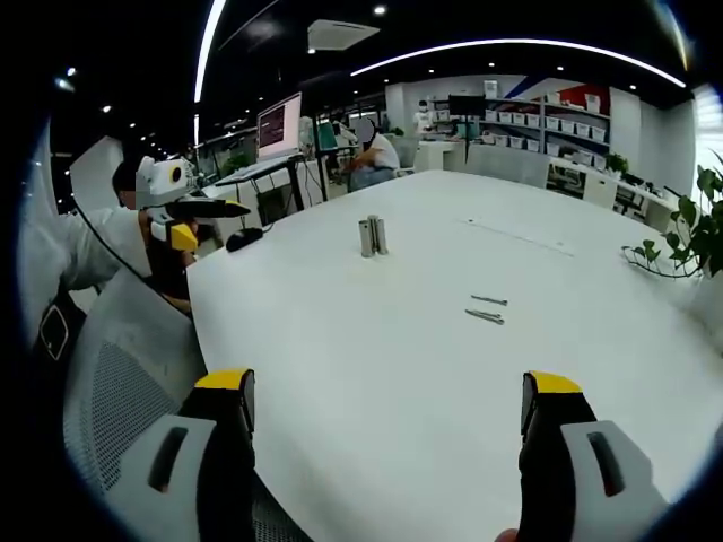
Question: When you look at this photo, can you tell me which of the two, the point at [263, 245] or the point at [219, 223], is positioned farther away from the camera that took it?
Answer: the point at [219, 223]

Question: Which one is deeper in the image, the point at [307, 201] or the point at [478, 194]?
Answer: the point at [307, 201]

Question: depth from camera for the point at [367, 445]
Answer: 16.1 centimeters

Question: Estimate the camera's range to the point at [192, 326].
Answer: 30.8 centimeters

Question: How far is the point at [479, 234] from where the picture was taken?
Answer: 46.7 centimeters

